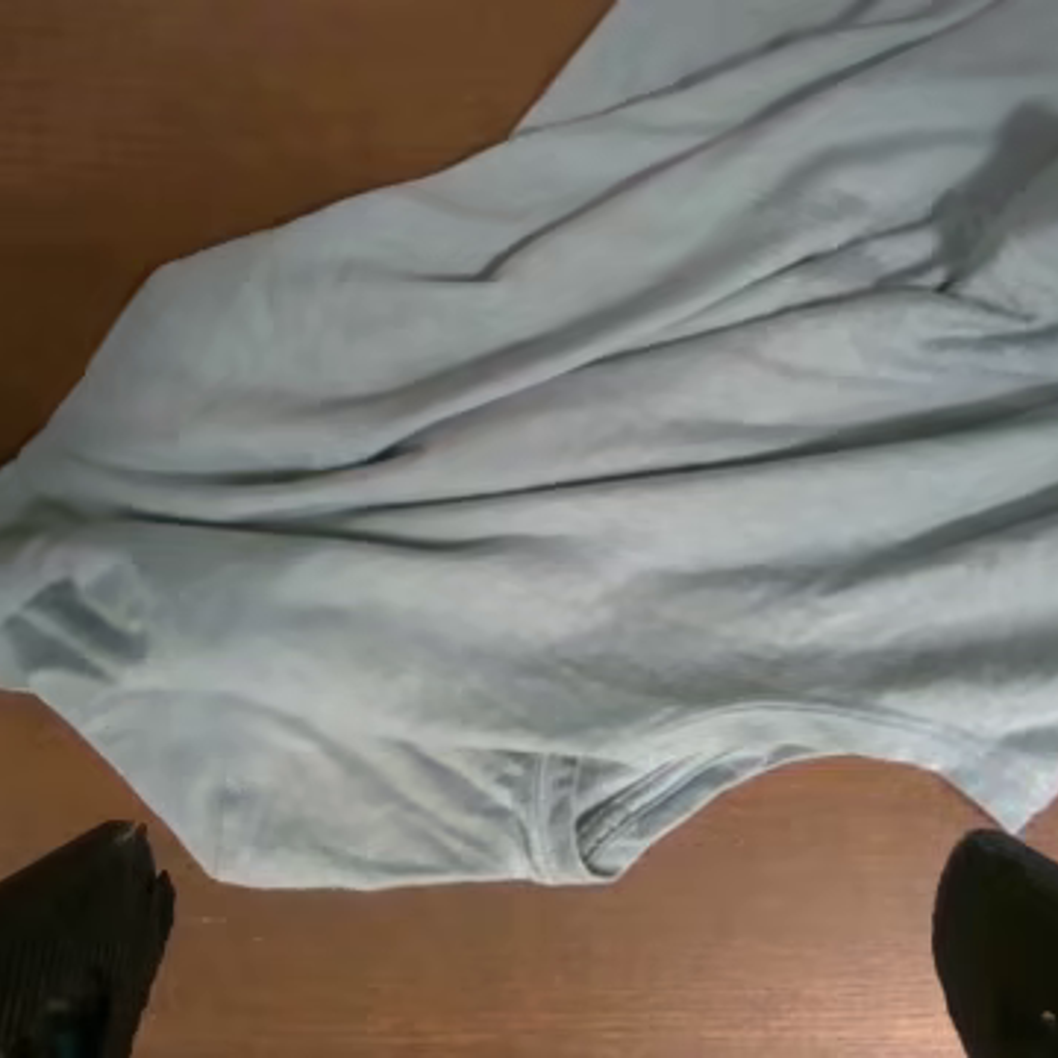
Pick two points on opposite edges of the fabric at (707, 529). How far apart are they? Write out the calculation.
Physical size ~ 28.1 cm
Edges: (554, 119), (792, 755)
Size in pixels = sqrt((792 - 554)**2 + (755 - 119)**2) = 679 px
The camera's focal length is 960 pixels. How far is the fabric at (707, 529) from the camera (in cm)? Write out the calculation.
Distance = focal length * physical size / size in pixels = 960 * 28.1 / 679 = 39.7 cm
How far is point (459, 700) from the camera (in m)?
0.363
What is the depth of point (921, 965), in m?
0.347
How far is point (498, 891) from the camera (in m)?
0.350
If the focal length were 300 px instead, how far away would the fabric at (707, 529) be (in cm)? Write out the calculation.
Distance = focal length * physical size / size in pixels = 300 * 28.1 / 679 = 12.4 cm
